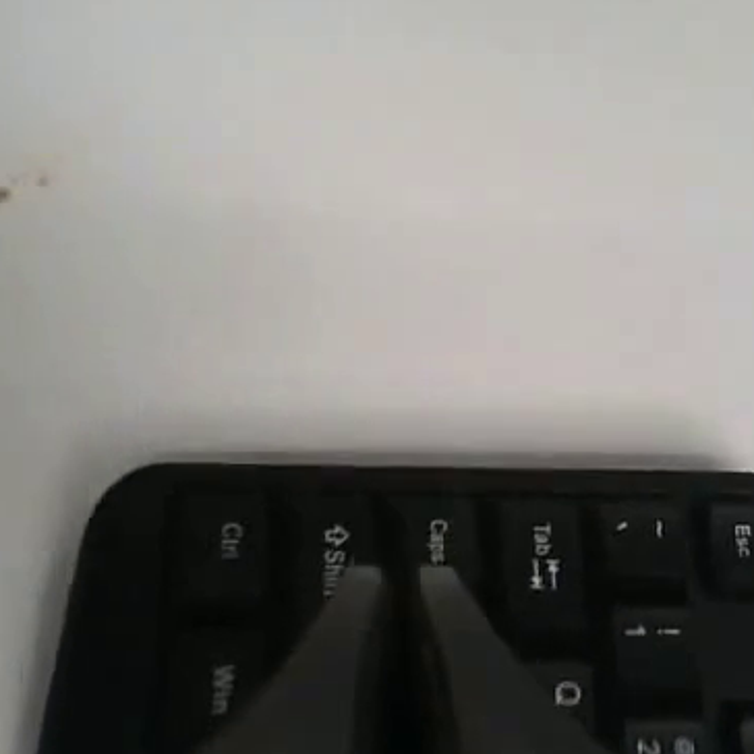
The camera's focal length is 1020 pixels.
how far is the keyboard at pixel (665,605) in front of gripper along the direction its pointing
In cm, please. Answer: approximately 5.8 centimetres
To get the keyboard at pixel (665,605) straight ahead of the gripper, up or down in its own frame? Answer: down
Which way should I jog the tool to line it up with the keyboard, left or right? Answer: right
